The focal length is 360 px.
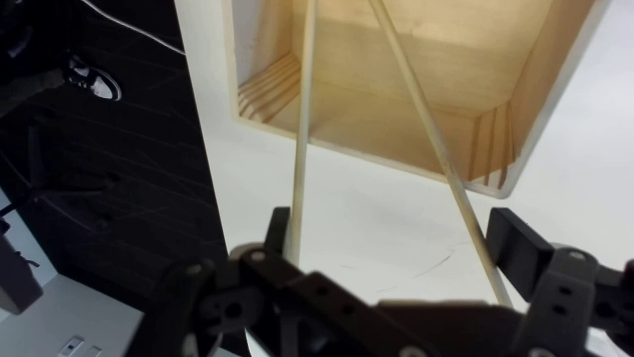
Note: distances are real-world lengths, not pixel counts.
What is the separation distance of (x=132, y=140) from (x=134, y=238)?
0.756 metres

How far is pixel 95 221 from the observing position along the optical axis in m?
2.088

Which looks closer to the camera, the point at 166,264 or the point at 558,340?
the point at 558,340

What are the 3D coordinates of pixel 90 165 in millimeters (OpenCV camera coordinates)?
(-1126, -69, 1793)

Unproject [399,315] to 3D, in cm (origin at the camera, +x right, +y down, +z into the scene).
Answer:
(1.9, 3.3, 8.8)

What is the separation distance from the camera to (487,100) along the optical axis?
18.9 cm

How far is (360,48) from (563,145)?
11.8cm

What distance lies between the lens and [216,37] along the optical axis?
229 millimetres

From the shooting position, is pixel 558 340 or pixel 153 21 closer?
pixel 558 340

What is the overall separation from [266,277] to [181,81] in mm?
1306

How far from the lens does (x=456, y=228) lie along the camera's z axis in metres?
0.246

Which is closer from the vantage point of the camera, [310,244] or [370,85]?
[370,85]

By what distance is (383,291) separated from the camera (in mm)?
311

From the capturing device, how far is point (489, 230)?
0.159 m

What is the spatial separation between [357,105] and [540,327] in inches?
5.58

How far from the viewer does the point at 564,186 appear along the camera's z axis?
20.3 centimetres

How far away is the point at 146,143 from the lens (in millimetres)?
1541

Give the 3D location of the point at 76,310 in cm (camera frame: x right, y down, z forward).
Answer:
(-165.1, 89.1, 247.9)

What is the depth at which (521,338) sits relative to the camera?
7.4 cm

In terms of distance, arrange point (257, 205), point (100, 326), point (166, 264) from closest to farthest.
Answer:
point (257, 205) < point (166, 264) < point (100, 326)

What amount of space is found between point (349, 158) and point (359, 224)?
59 millimetres

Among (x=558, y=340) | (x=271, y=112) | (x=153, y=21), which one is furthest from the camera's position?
(x=153, y=21)

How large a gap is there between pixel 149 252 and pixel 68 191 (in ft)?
1.720
